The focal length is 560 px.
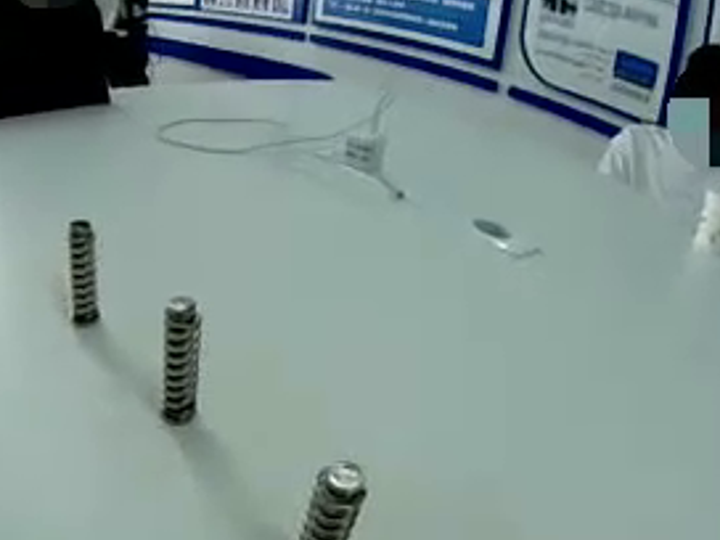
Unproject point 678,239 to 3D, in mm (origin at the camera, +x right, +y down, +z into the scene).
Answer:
(469, -53, 716)

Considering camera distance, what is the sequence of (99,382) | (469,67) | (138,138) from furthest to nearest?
(469,67) → (138,138) → (99,382)

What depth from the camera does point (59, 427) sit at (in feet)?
0.68

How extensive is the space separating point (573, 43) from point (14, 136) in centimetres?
207.2

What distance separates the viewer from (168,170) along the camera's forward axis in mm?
520

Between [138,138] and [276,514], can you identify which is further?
[138,138]

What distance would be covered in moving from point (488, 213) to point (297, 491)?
430 millimetres

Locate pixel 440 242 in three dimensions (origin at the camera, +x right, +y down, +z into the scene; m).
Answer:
(0.070, -0.024, 0.479)

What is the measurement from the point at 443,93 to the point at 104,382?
8.193ft

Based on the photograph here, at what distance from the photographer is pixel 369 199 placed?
539 mm

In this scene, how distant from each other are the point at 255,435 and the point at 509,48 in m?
2.34

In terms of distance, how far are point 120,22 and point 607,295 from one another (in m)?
2.49

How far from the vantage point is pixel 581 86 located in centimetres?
205.1

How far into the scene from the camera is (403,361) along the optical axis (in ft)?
1.02

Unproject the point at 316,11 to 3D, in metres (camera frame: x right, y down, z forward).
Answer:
(-0.174, -1.438, 2.885)

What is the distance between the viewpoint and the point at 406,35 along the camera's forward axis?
100.44 inches

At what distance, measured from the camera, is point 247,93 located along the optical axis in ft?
3.07

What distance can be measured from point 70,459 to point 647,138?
4.449ft

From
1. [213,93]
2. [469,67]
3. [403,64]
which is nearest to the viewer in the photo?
[213,93]

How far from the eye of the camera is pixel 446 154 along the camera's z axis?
782 millimetres

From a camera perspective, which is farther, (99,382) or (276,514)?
(99,382)

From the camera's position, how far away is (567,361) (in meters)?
0.35

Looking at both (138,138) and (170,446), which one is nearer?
(170,446)
